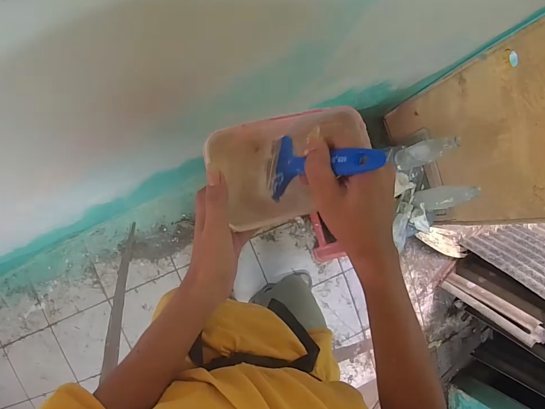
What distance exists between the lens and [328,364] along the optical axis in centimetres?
46.4

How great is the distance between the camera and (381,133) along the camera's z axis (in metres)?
1.491

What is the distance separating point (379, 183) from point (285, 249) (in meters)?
1.075

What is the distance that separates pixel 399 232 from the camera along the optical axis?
91.2cm

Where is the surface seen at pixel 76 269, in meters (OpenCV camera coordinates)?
(-0.767, 0.233, 1.201)

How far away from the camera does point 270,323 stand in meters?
0.500

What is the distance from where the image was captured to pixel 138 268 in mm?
1248

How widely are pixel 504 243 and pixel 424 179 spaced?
2.471ft

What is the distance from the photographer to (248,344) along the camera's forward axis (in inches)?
16.61

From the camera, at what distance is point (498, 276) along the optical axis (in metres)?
1.231

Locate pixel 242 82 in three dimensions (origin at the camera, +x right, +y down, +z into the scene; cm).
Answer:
(-5.0, -22.3, 60.8)

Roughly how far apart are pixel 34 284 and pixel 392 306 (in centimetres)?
139.6

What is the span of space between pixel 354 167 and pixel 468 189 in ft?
1.982

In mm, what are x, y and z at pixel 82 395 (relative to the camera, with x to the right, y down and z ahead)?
(-192, 188, 276)

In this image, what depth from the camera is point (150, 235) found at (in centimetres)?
126.9

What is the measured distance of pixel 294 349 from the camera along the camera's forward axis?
1.441 feet
